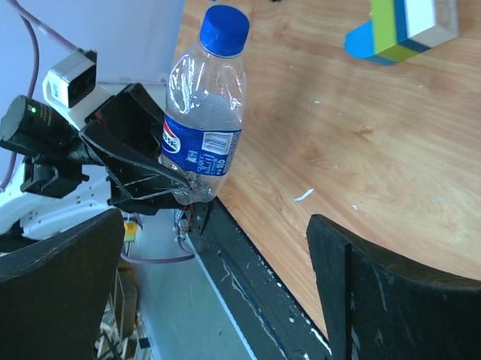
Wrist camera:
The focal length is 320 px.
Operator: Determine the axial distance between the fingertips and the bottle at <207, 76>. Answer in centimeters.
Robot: 12.3 centimeters
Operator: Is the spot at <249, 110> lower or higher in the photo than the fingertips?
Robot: higher
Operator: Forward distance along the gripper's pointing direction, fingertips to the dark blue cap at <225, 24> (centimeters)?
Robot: 11.4 centimeters
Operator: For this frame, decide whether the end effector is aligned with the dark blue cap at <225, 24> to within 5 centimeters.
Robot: yep
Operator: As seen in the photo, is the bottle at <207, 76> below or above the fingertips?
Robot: above
